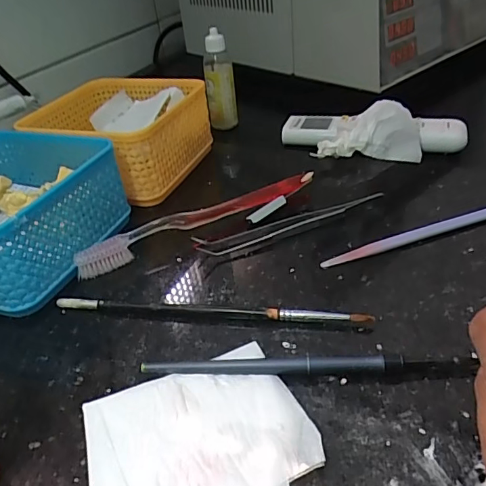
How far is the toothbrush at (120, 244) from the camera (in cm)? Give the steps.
Opposite edges: (77, 269), (312, 172)
Real span parallel to the image plane ≈ 18.6 cm
Span in the image = √((312 − 77)² + (269 − 172)²) = 254 px
Focal length ≈ 470 px
Distance = focal length × real span ÷ span in the image = 470 × 18.6 ÷ 254 = 34.4 cm
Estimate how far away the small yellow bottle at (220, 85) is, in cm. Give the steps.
Opposite edges: (213, 26), (224, 130)
Real span parallel to the image plane ≈ 11.9 cm
Span in the image = √((224 − 213)² + (130 − 26)²) = 105 px
Distance = focal length × real span ÷ span in the image = 470 × 11.9 ÷ 105 = 53.3 cm
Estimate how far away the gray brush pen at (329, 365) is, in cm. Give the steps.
Opposite edges: (141, 365), (478, 365)
Real span parallel to the image plane ≈ 16.8 cm
Span in the image = 478 − 141 = 337 px
Distance = focal length × real span ÷ span in the image = 470 × 16.8 ÷ 337 = 23.4 cm
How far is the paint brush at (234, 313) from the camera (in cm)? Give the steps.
Opposite edges: (55, 303), (374, 319)
Real span parallel to the image plane ≈ 18.7 cm
Span in the image = √((374 − 55)² + (319 − 303)²) = 319 px
Distance = focal length × real span ÷ span in the image = 470 × 18.7 ÷ 319 = 27.6 cm
